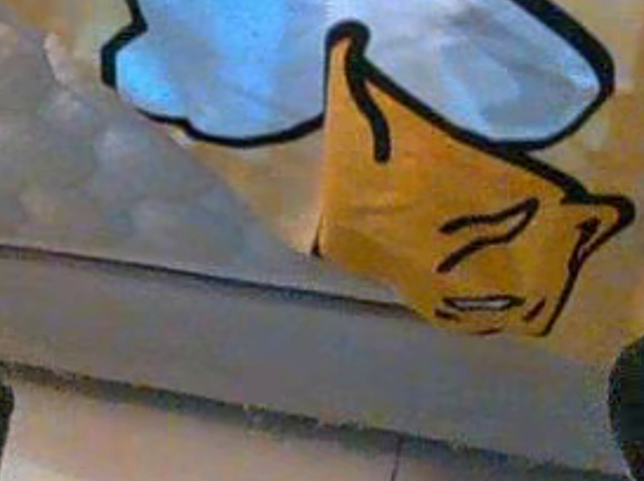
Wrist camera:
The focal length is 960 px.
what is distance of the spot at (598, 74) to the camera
Approx. 292 mm
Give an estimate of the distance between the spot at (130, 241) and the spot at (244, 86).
Approx. 198 mm
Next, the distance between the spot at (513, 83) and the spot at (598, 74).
Approx. 24 mm
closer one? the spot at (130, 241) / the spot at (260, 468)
The spot at (130, 241)
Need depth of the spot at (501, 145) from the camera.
Approx. 316 mm
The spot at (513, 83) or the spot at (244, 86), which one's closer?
The spot at (513, 83)
